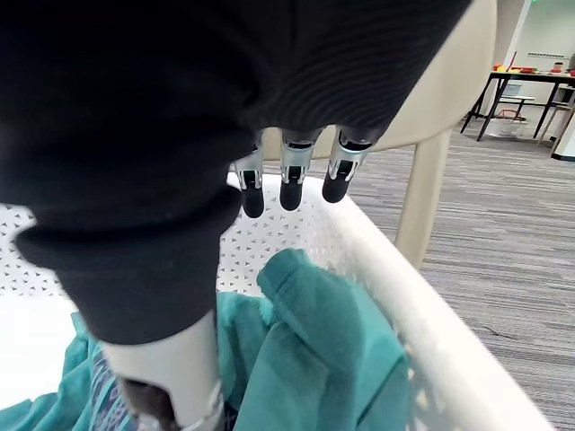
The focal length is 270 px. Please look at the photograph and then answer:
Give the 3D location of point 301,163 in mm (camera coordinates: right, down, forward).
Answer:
(9, -29, 122)

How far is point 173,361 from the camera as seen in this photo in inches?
2.67

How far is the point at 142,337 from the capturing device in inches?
2.36

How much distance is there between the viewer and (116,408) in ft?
0.450

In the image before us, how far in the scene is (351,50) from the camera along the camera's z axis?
4.6cm

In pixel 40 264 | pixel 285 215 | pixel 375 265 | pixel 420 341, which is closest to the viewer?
pixel 40 264

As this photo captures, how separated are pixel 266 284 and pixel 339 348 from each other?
6.3 centimetres

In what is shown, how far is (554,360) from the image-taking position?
0.713m

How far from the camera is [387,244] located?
15.3 cm

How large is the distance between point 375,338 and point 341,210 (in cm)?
11.0

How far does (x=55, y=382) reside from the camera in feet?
0.690

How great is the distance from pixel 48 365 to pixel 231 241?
179 millimetres

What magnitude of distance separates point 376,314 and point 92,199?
10.6cm

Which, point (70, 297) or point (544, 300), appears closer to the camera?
point (70, 297)

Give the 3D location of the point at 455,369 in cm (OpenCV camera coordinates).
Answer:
(5.5, 4.5, 8.6)

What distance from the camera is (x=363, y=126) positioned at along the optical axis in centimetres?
7.2

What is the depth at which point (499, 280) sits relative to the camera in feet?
3.226

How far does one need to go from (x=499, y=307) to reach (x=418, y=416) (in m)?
1.042

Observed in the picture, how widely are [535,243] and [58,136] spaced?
5.356 ft

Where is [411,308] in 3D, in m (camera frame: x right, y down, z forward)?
(0.053, 0.033, 0.110)

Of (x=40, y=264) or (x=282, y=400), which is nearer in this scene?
(x=40, y=264)

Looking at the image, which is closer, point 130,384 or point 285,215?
point 130,384

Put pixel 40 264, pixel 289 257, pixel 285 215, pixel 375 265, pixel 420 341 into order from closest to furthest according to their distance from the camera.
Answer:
pixel 40 264
pixel 420 341
pixel 375 265
pixel 289 257
pixel 285 215
